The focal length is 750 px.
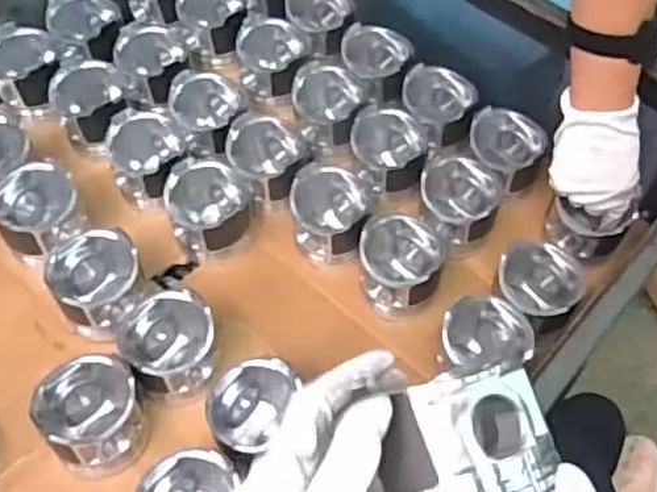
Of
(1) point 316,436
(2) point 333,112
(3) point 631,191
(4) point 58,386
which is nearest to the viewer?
(1) point 316,436

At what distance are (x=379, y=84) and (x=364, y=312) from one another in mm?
267

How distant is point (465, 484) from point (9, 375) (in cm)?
56.1

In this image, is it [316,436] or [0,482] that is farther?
[0,482]

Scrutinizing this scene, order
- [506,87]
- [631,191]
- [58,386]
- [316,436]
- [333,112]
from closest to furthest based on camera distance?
[316,436] < [58,386] < [631,191] < [333,112] < [506,87]

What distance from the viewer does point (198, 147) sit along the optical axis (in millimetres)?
812

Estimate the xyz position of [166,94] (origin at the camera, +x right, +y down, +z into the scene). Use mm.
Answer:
(-181, -170, 848)

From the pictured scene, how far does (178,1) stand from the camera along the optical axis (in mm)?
899

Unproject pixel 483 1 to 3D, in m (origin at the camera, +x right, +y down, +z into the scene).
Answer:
(0.167, -0.262, 0.795)

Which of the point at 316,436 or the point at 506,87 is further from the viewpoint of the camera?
the point at 506,87

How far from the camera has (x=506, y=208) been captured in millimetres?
834

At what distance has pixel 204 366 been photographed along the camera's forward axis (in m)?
0.692

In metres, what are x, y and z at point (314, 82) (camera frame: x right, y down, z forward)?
(-0.016, -0.185, 0.845)

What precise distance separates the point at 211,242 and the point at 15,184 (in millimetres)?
206

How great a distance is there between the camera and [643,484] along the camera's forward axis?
950 millimetres

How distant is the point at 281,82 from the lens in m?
0.858

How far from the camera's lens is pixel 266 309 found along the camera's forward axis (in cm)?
78.9

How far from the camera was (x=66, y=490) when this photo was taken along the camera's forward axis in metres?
0.676

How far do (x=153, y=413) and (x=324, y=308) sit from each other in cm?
19.7

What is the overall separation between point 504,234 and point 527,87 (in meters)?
0.260

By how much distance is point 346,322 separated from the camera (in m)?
0.775

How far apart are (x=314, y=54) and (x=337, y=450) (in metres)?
0.657

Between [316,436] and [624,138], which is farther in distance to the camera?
[624,138]
